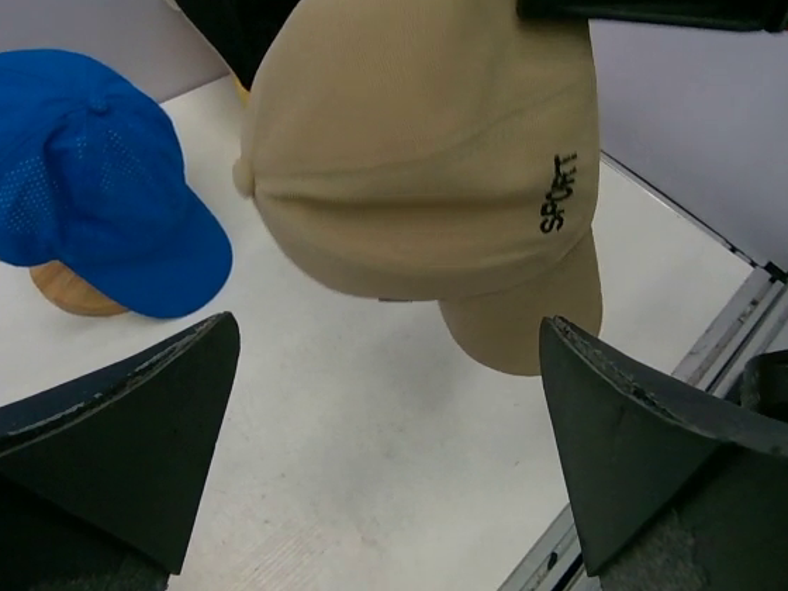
Q: If I nudge the tan cap seen at (x=428, y=142) closer to the blue cap seen at (x=82, y=178), which way does it travel in the photo, right or left?
A: Left
Q: Suppose the frame gets spun around a half turn. Would the blue cap seen at (x=82, y=178) then be to the left or right of the tan cap seen at (x=428, y=142)?
A: Right
Q: If the two objects were actually the same size, which would look smaller in the image, the tan cap seen at (x=428, y=142) or the blue cap seen at (x=82, y=178)?
A: The blue cap
Q: If the blue cap seen at (x=82, y=178) were picked up and set down right beside the tan cap seen at (x=428, y=142), would it have moved mostly away from the camera or toward the camera?
A: Toward the camera
